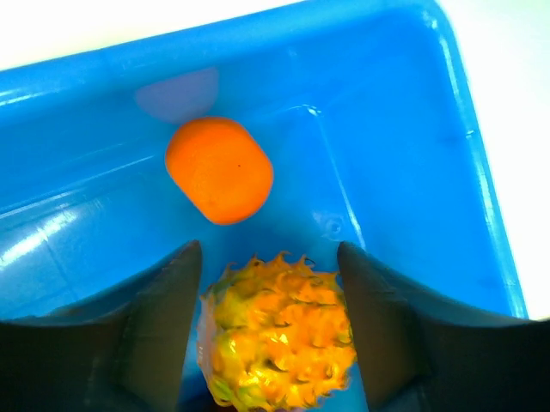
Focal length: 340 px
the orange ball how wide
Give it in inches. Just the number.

2.9

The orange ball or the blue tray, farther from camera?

blue tray

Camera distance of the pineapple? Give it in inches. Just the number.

7.4

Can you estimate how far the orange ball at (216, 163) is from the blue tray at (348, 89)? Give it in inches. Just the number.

4.8

